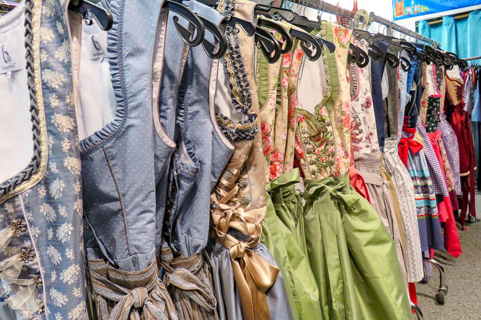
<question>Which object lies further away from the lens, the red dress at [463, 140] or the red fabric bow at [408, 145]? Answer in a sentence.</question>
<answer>Between the red fabric bow at [408, 145] and the red dress at [463, 140], the one that lies farther from the camera is the red dress.</answer>
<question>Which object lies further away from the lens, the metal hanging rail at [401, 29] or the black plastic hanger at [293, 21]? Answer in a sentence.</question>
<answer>Between the metal hanging rail at [401, 29] and the black plastic hanger at [293, 21], the greater distance from the camera belongs to the metal hanging rail.</answer>
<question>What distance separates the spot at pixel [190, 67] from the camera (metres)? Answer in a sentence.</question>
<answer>By my estimate, the spot at pixel [190, 67] is 1.18m from the camera.</answer>
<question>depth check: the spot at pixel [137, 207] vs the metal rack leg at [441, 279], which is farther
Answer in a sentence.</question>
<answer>Between the spot at pixel [137, 207] and the metal rack leg at [441, 279], the one lying at greater depth is the metal rack leg at [441, 279].</answer>
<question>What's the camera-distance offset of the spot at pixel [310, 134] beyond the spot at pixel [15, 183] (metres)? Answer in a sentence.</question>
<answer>Depth-wise, the spot at pixel [310, 134] exceeds the spot at pixel [15, 183] by 0.49m.</answer>
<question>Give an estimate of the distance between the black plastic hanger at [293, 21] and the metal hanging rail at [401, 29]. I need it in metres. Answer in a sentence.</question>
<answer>Going straight from the black plastic hanger at [293, 21] to the metal hanging rail at [401, 29] covers 1.00m.</answer>
